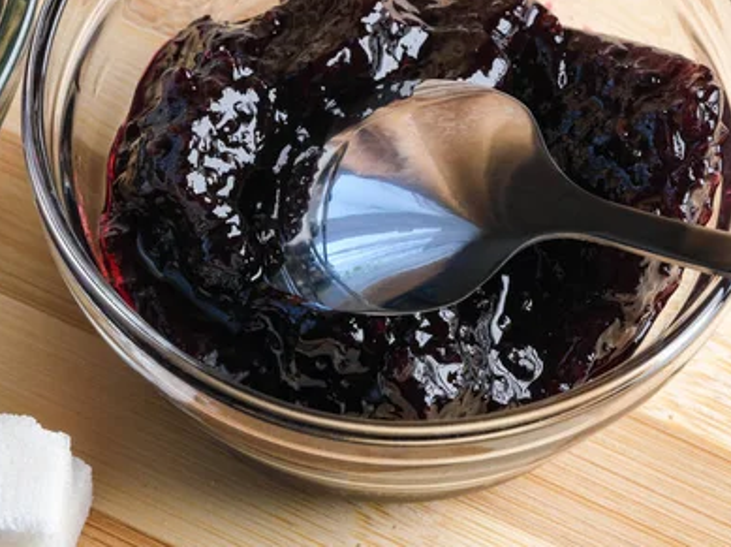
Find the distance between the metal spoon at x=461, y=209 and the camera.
279 mm
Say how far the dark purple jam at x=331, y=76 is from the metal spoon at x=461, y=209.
24 mm
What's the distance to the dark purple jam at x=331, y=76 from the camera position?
283 mm
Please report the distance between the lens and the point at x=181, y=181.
273 mm
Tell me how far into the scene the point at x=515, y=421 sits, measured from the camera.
255 mm
